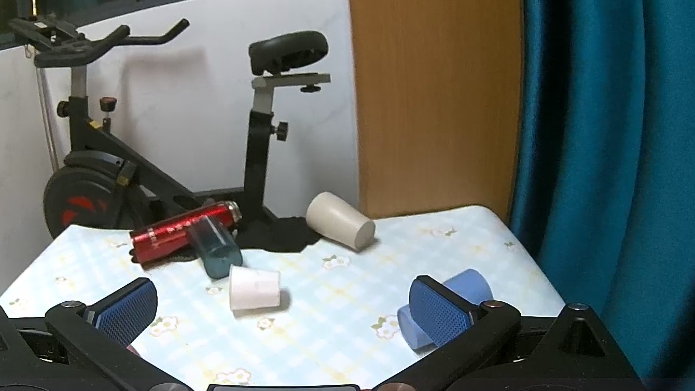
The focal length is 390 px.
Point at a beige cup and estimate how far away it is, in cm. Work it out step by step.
Pixel: (341, 222)
Opposite edges: (310, 203), (371, 244)
Size in the image = sqrt((371 - 310)^2 + (244 - 203)^2) = 73 px
True size ≈ 12.4 cm
Distance = focal length * true size / size in the image = 390 * 12.4 / 73 = 66.2 cm
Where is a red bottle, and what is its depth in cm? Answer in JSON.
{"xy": [182, 232], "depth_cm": 65.6}
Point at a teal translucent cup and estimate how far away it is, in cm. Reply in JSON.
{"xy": [214, 249], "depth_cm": 58.3}
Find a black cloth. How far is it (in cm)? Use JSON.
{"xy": [281, 234], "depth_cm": 69.4}
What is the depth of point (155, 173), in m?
1.167
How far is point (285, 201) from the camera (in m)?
1.493
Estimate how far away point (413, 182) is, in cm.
71.6
